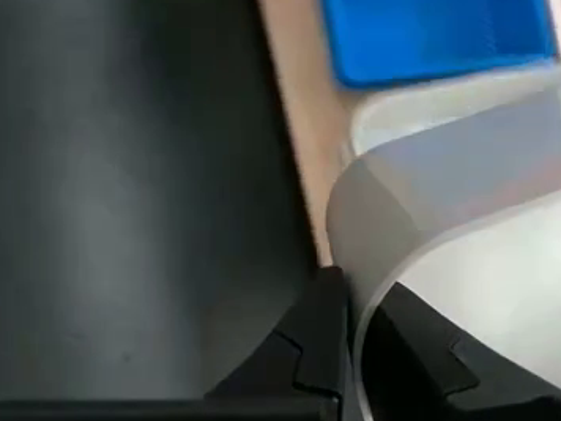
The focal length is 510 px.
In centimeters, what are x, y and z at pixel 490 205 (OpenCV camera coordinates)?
(3.6, -0.1, 8.6)

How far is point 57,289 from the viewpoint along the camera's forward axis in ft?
1.319

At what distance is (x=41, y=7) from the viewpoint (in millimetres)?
408

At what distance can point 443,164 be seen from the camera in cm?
10.2

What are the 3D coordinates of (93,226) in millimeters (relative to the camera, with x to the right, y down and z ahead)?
(-144, 12, 408)

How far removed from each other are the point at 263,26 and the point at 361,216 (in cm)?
36.8

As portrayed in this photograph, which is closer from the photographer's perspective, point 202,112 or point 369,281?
point 369,281

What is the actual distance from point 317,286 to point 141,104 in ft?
1.169

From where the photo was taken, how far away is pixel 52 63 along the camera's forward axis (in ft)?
1.337

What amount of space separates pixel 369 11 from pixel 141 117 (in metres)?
0.201

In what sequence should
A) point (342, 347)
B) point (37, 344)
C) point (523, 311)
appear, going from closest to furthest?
1. point (342, 347)
2. point (523, 311)
3. point (37, 344)

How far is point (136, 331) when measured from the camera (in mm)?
410

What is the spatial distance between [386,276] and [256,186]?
1.139ft

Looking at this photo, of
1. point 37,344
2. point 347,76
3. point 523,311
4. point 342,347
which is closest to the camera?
point 342,347

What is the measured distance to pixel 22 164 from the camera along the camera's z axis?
40.1cm

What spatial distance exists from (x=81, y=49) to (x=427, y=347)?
410 millimetres

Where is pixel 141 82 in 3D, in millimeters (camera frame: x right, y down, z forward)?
(-111, -102, 418)

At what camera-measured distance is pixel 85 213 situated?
16.03 inches

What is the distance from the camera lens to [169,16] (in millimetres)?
424

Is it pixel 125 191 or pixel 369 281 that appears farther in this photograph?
pixel 125 191

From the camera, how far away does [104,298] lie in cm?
40.7

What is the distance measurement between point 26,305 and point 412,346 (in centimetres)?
39.2

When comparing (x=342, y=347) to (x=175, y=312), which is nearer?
(x=342, y=347)
